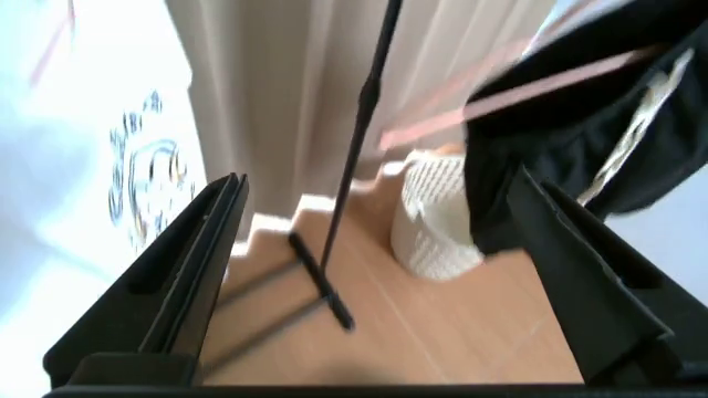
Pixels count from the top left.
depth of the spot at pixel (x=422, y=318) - 1.2 metres.
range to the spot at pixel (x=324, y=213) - 1.4 metres.
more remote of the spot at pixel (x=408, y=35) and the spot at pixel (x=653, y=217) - The spot at pixel (x=653, y=217).
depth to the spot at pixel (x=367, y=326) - 1.2 metres.
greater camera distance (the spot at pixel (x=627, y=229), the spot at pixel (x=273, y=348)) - The spot at pixel (x=627, y=229).
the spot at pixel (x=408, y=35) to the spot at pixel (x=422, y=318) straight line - 0.9 metres.
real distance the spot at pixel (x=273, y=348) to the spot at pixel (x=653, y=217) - 1.4 metres.
